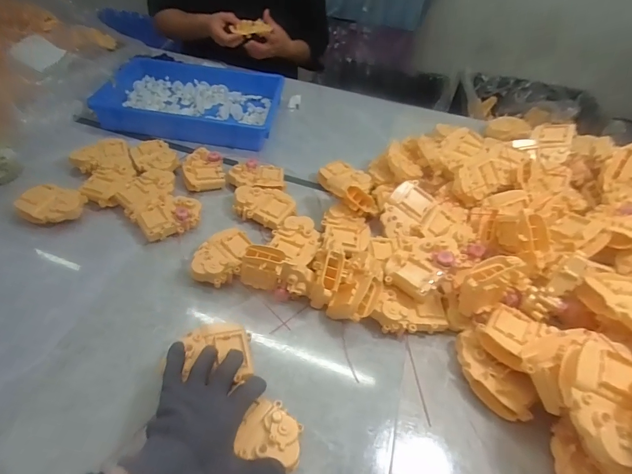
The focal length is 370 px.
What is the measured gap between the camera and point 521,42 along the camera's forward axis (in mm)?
2157

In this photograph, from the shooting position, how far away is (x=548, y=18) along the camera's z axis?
212.2 cm

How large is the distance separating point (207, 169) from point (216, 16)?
0.54 meters

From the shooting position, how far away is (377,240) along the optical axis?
57.3 cm

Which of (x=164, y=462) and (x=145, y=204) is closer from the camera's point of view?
(x=164, y=462)

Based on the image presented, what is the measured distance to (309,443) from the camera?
0.39 m

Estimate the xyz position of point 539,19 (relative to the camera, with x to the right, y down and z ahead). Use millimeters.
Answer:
(1178, -1161, 2121)

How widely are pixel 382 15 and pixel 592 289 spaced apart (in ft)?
5.06

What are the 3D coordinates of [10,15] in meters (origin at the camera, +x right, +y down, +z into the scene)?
(-0.799, -0.579, 0.899)

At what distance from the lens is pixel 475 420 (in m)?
0.43

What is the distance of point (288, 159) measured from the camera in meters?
0.76

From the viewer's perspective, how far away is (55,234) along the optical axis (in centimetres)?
54.8

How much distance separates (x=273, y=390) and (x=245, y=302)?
126mm

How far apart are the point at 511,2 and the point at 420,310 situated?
88.86 inches

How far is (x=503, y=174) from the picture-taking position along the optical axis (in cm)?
68.2

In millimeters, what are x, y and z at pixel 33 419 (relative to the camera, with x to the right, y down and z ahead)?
(-297, 191, 364)

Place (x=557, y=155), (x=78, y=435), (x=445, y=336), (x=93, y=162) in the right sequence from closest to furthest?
(x=78, y=435)
(x=445, y=336)
(x=93, y=162)
(x=557, y=155)

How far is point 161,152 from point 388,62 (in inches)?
52.97

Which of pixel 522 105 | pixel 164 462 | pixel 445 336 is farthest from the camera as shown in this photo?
pixel 522 105

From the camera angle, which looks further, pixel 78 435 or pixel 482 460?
pixel 482 460

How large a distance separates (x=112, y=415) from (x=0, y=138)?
1.676 ft

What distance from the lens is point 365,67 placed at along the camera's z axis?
137.7cm
